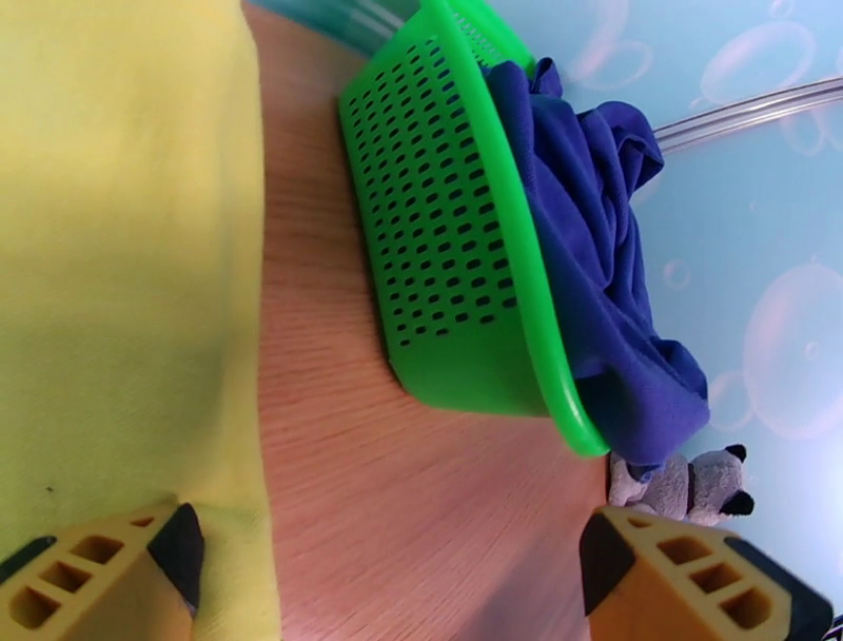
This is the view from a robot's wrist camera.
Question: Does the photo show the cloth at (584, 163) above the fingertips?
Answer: Yes

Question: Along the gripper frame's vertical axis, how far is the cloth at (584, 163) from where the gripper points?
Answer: 6.6 centimeters up

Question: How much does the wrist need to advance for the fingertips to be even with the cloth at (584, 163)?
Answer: About 14.9 centimeters

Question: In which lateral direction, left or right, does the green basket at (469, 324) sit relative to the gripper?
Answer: Right

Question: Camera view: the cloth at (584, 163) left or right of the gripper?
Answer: Right

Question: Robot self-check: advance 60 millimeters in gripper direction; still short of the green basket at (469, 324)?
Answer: Yes

